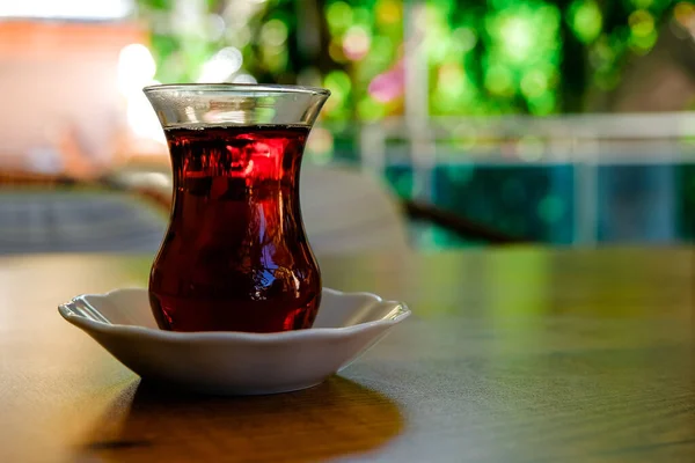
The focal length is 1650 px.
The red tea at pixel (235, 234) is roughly 0.04 metres across.
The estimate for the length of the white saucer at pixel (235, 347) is 0.11 metres.
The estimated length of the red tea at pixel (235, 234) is 0.07 metres.
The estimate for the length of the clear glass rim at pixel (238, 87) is 0.06 metres.
